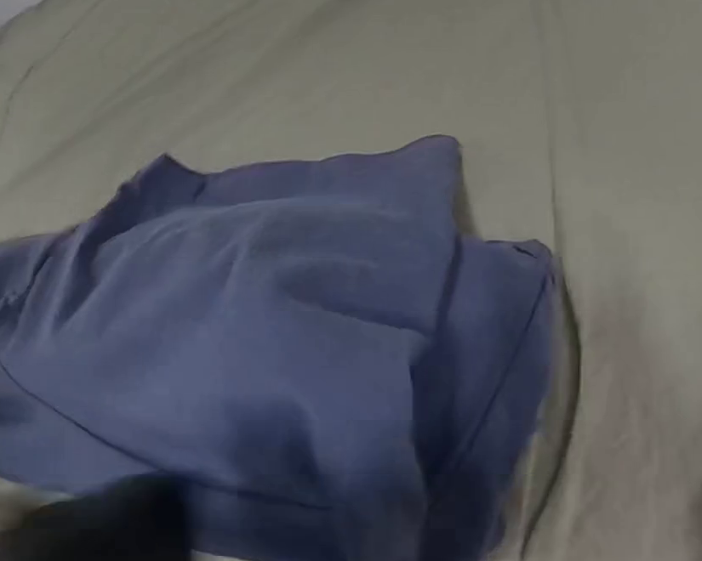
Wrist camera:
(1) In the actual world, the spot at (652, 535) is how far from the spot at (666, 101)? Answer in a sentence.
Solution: The estimated distance from the spot at (666, 101) to the spot at (652, 535) is 205 mm.
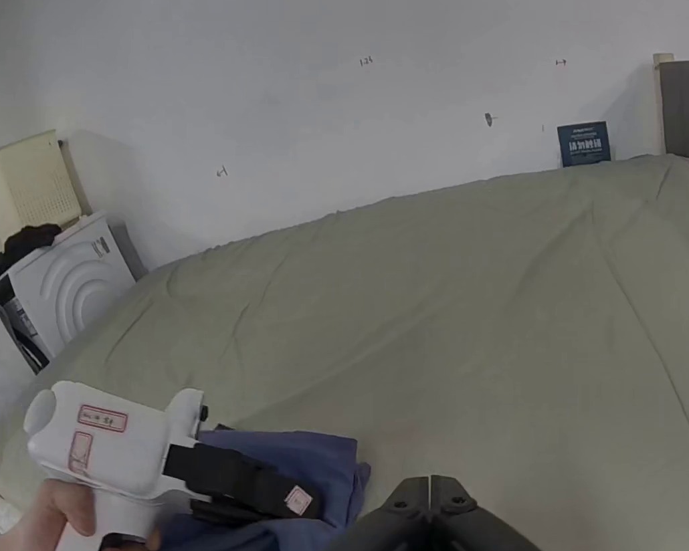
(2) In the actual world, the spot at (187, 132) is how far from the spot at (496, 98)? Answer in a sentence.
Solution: The estimated distance from the spot at (496, 98) to the spot at (187, 132) is 1136 mm.
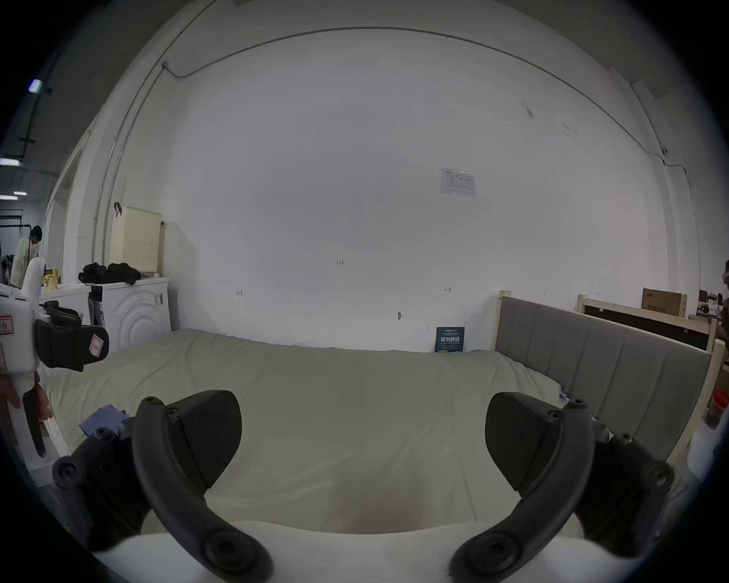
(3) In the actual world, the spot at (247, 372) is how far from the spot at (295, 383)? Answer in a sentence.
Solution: The estimated distance from the spot at (295, 383) to the spot at (247, 372) is 223 mm.
